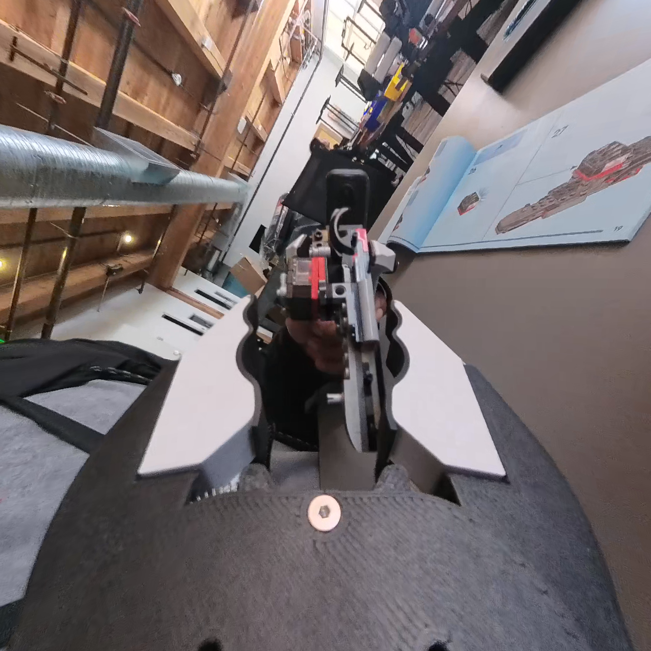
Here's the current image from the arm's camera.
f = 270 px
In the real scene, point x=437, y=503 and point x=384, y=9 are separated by 6.6 ft, point to point.
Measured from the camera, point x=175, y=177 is 11.4 ft away.
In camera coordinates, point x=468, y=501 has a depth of 0.2 ft.
